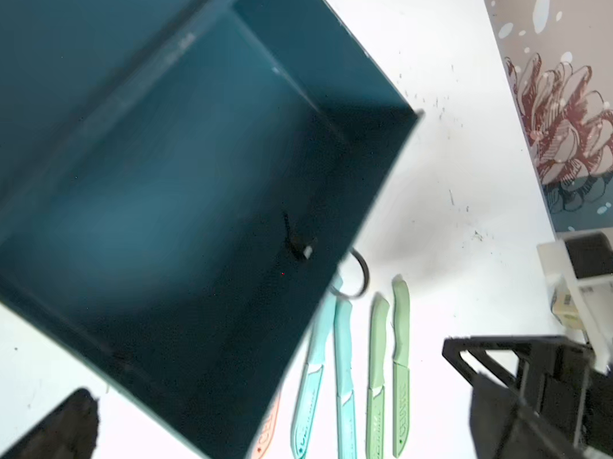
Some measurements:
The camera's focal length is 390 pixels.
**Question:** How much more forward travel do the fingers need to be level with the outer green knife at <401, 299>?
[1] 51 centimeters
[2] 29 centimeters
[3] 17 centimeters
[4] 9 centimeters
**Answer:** [2] 29 centimeters

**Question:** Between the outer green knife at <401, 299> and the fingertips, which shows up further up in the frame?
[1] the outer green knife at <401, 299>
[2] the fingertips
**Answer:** [1] the outer green knife at <401, 299>

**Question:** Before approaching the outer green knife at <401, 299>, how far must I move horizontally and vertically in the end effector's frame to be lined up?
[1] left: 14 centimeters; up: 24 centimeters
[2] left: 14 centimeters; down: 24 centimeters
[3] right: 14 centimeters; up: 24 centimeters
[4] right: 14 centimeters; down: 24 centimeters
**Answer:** [4] right: 14 centimeters; down: 24 centimeters

